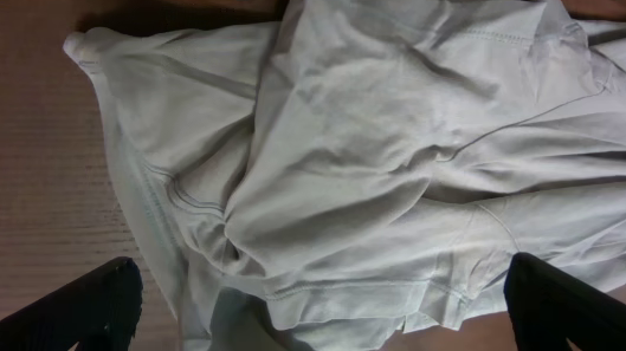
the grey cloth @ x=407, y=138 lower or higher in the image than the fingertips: higher
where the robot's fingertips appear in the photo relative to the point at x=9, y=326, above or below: above
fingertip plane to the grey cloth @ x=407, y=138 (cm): 11
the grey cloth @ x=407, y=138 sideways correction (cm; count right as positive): 5
